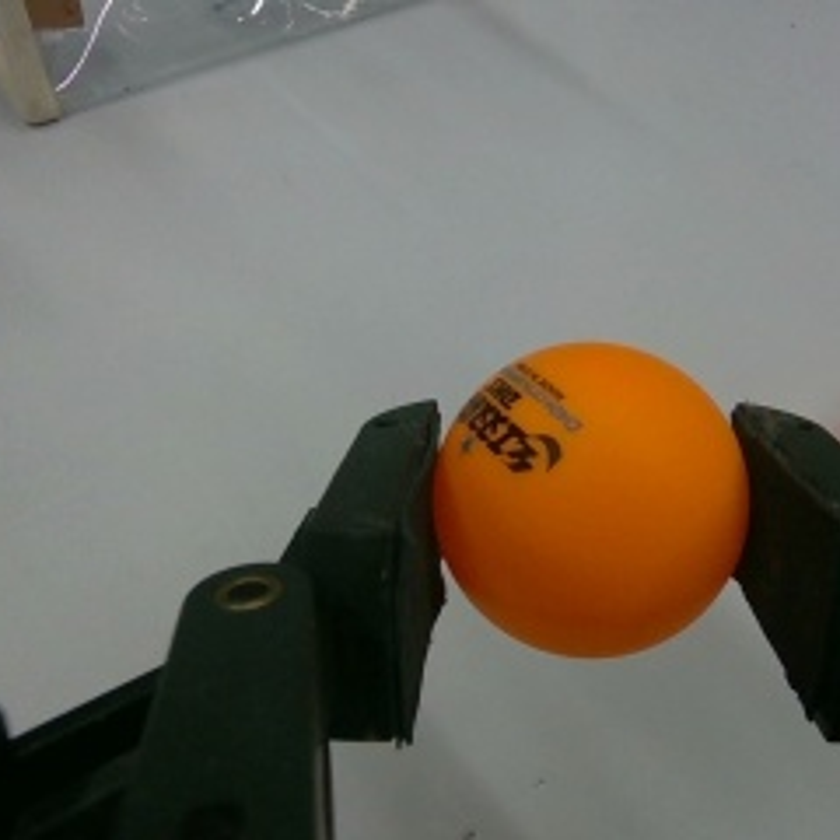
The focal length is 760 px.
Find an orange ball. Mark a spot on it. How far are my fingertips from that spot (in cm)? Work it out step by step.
Where the fingertips would meet: pixel (584, 463), depth ≈ 11.2 cm
Orange ball: pixel (589, 481), depth ≈ 6.9 cm
Forward = object depth − fingertip depth = 6.9 − 11.2 = -4.3 cm
Right of the fingertips ≈ -0.3 cm
Down from the fingertips ≈ -0.1 cm
Distance = √(forward² + right² + down²) = √((-4.3)² + (-0.3)² + (-0.1)²) = 4.3 cm
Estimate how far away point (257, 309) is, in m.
0.222
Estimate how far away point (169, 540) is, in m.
0.180
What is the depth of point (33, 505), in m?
0.181
